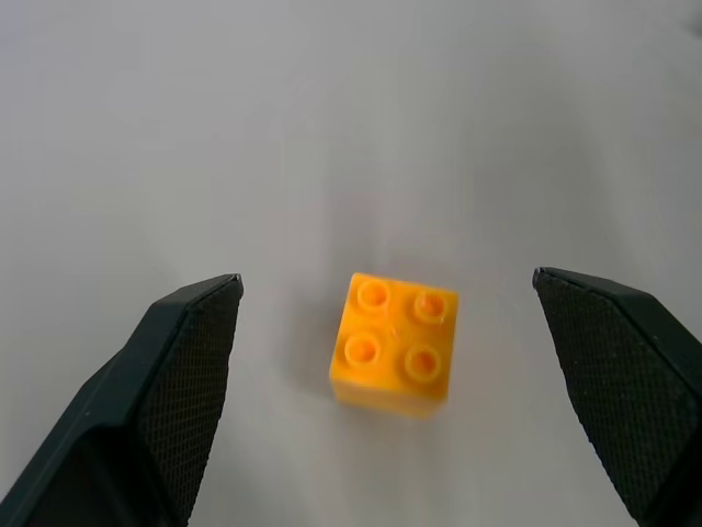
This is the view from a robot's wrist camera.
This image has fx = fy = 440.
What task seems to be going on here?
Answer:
picking up a toy block
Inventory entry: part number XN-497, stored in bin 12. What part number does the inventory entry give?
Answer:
XN-497
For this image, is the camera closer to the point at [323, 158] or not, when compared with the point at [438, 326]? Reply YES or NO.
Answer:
NO
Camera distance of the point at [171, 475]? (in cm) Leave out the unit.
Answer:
6.3
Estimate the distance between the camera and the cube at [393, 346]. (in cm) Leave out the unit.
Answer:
12.4
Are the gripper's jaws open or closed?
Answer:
open
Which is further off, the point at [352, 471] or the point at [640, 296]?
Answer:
point at [352, 471]
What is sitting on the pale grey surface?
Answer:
an orange studded toy block
